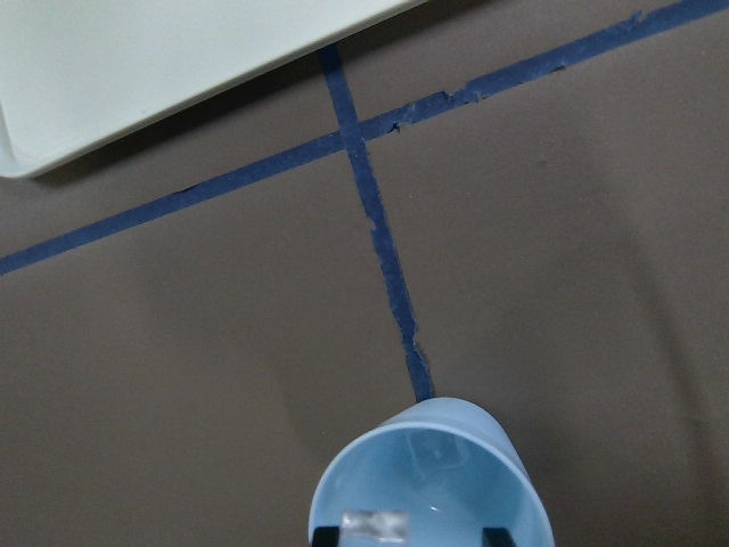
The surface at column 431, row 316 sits 0.246 m from the camera.
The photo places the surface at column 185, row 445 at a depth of 0.280 m.
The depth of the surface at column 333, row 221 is 0.259 m.
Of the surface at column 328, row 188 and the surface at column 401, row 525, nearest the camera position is the surface at column 401, row 525.
